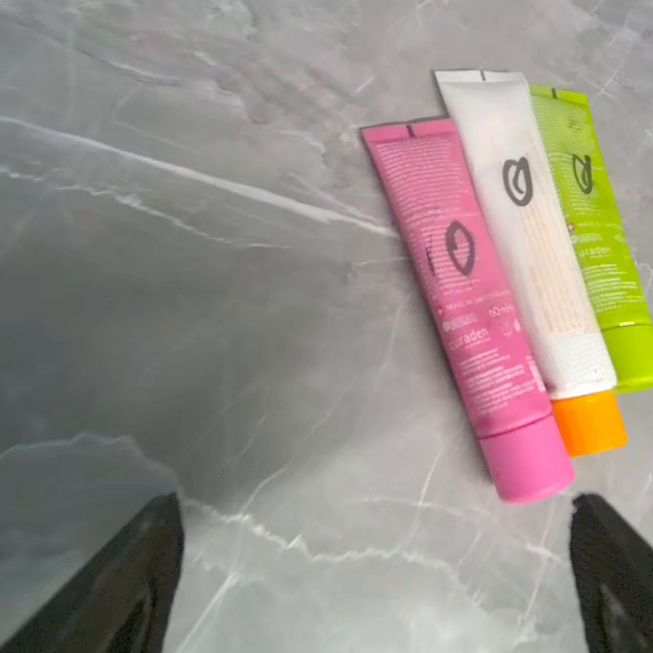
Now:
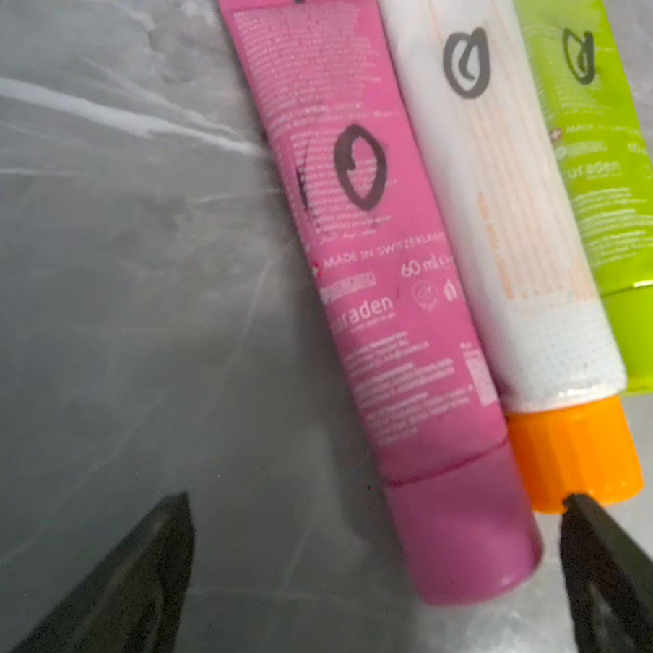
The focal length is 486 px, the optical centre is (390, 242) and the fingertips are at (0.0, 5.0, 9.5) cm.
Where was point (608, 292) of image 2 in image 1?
[604, 328]
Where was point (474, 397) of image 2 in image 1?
[535, 387]
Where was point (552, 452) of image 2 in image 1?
[576, 421]
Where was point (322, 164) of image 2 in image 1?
[440, 246]
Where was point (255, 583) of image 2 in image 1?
[406, 496]
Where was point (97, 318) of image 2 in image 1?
[310, 336]
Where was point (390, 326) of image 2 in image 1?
[488, 345]
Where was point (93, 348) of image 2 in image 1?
[309, 354]
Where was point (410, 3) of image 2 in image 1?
[480, 138]
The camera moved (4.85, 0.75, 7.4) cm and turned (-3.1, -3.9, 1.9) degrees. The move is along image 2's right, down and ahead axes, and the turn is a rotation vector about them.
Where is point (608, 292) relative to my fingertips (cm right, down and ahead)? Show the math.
Match in image 1: (604, 328)
Lens distortion: small
Without the rotation = (604, 328) rotated by (3.1, 3.9, -1.9) degrees = (645, 296)
Parallax in x = 645 − 608 = 37 px
Pixels from centre = 645 − 390 = 255 px
Depth = (focal length × move right − pixels from centre × move ahead) / parallax = (486 × 4.85 − 255 × 7.4) / 37 = (2357.1 − 1887) / 37 = 470.1 / 37 = 12.7 cm
Right of the camera = (x − centre x) × depth / focal length = (608 − 390) × 12.7 / 486 = 5.7 cm
Down from the camera = (y − centre y) × depth / focal length = (292 − 242) × 12.7 / 486 = 1.3 cm
Offset = (right, down, depth) − fingertips = (5.7, 1.3, 12.7) − (0.0, 5.0, 9.5) = (5.7, -3.7, 3.2) cm
Would the fingertips close on that exact spot? no
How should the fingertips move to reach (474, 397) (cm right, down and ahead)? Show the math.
Match in image 1: (535, 387)
Lens distortion: small
Without the rotation = (535, 387) rotated by (3.1, 3.9, -1.9) degrees = (574, 356)
Parallax in x = 574 − 474 = 100 px
Pixels from centre = 574 − 390 = 184 px
Depth = (focal length × move right − pixels from centre × move ahead) / parallax = (486 × 4.85 − 184 × 7.4) / 100 = (2357.1 − 1361.6) / 100 = 995.5 / 100 = 10.0 cm
Right of the camera ≈ 1.7 cm
Down from the camera ≈ 3.0 cm
Offset = (right, down, depth) − fingertips = (1.7, 3.0, 10.0) − (0.0, 5.0, 9.5) = (1.7, -2.0, 0.5) cm
Would the fingertips close on that exact spot? maybe
